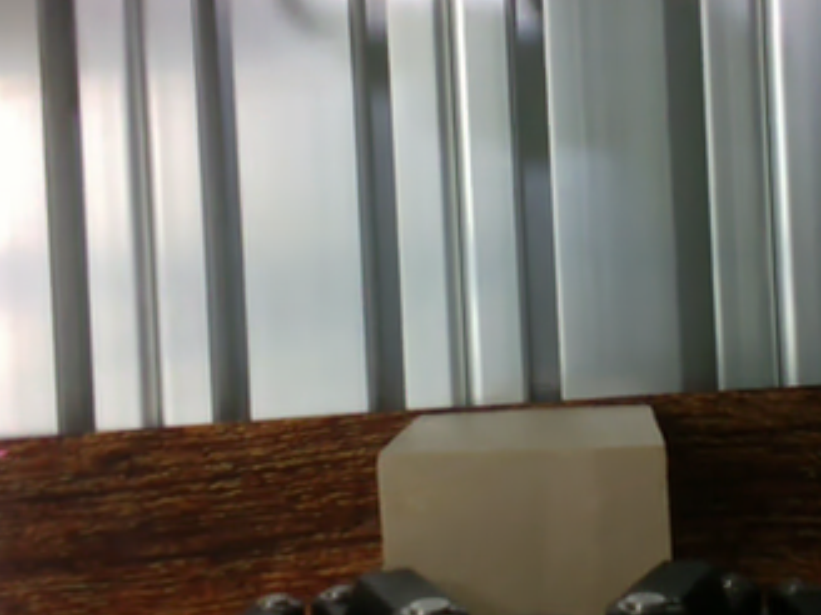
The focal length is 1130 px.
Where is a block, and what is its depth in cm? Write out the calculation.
Position in the image: (519, 491)
Endpoints: (380, 521), (668, 509)
Apparent size = √((668 - 380)² + (521 - 509)²) = 288 px
Real size ≈ 4.8 cm
Depth = focal length × real size / apparent size = 1130 × 4.8 / 288 = 18.8 cm
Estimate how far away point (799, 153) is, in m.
0.285
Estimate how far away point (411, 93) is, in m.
0.290
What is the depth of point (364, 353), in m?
0.289
